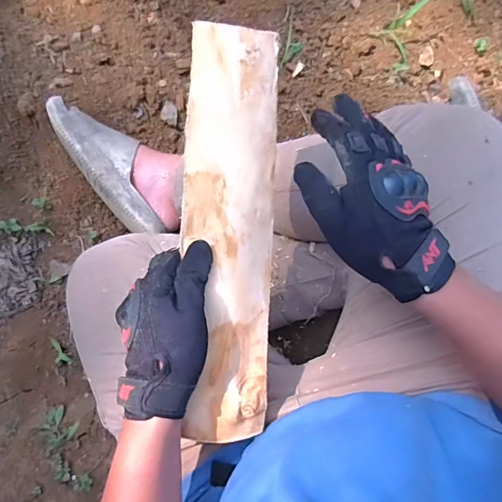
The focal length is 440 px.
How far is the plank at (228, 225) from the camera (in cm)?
41.5
